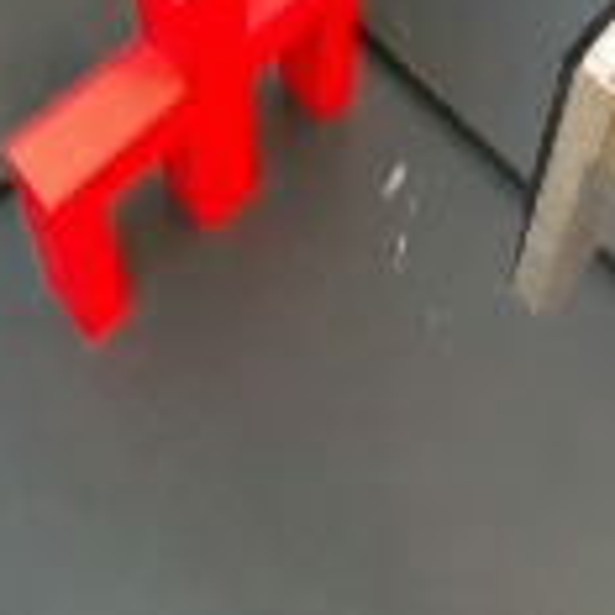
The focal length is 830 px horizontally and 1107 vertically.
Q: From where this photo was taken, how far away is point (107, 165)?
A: Roughly 29.8 cm from the viewpoint.
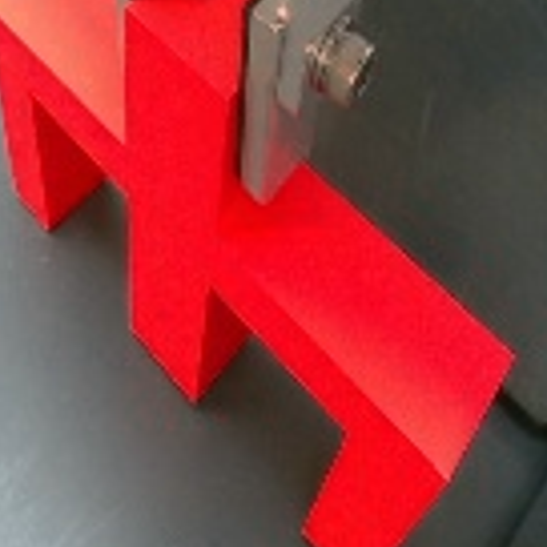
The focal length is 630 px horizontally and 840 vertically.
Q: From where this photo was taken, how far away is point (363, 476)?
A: Roughly 15.3 cm from the viewpoint.
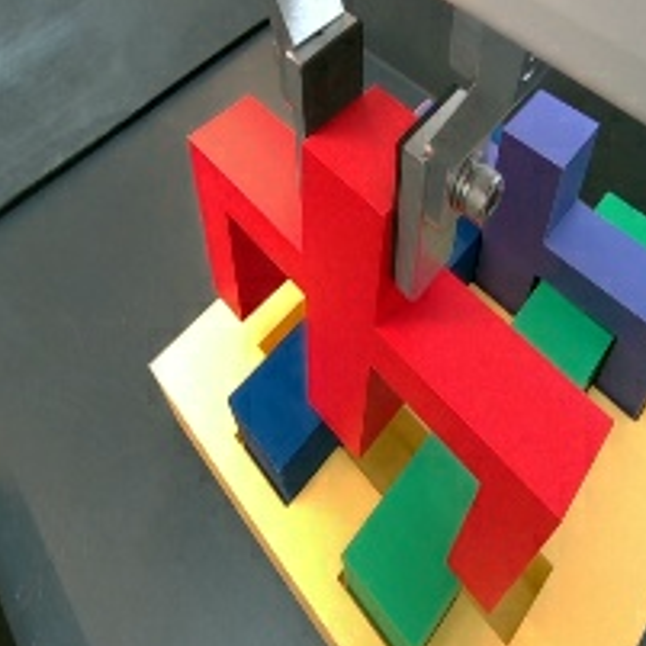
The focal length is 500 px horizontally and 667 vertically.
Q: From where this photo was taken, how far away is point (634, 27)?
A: Roughly 6.2 cm from the viewpoint.
